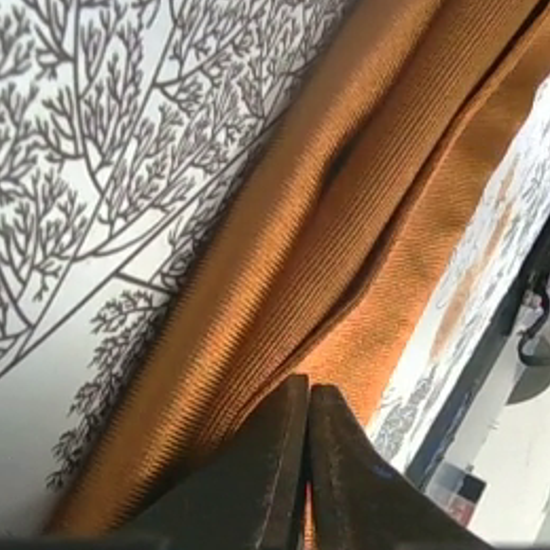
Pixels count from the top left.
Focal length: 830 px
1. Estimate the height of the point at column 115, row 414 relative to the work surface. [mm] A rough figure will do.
0
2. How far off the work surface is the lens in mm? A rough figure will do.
48
